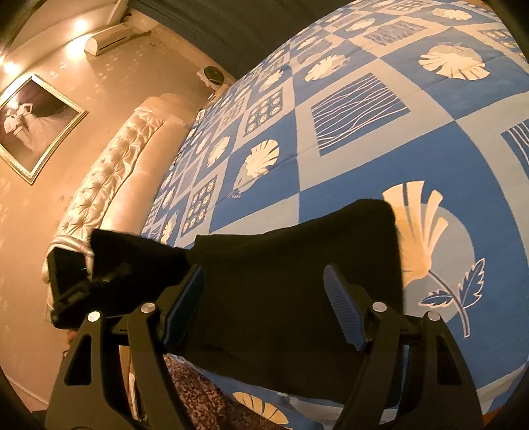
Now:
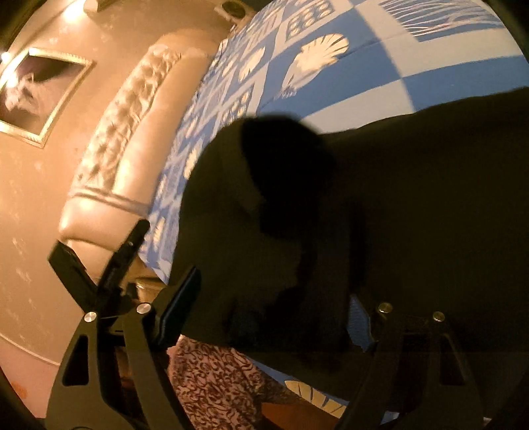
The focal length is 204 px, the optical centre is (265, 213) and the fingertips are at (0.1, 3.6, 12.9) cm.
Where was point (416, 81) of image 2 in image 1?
[305, 195]
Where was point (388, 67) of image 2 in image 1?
[294, 182]
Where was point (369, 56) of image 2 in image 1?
[286, 170]
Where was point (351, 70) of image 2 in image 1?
[273, 182]
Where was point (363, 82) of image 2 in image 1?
[277, 194]
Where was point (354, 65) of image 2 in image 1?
[276, 177]
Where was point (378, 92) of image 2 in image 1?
[283, 204]
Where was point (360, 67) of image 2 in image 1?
[278, 180]
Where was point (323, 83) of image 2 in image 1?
[255, 191]
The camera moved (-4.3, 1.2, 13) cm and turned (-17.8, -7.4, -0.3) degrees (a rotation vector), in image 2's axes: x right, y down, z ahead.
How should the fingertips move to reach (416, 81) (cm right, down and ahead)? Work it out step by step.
Match in image 1: (305, 195)
Lens distortion: too large to triangulate
Depth ≈ 11.2 cm
Right of the camera ≈ 13.3 cm
Down from the camera ≈ -11.6 cm
From the fingertips = (right, down, depth) - fingertips = (13.3, -11.6, 11.2) - (0.1, 3.6, 12.9) = (13.2, -15.2, -1.7) cm
Between the fingers? no
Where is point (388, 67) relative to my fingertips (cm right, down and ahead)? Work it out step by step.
Match in image 1: (294, 182)
Lens distortion: too large to triangulate
Depth ≈ 13.7 cm
Right of the camera ≈ 12.5 cm
Down from the camera ≈ -14.7 cm
From the fingertips = (right, down, depth) - fingertips = (12.5, -14.7, 13.7) - (0.1, 3.6, 12.9) = (12.4, -18.3, 0.8) cm
Between the fingers? no
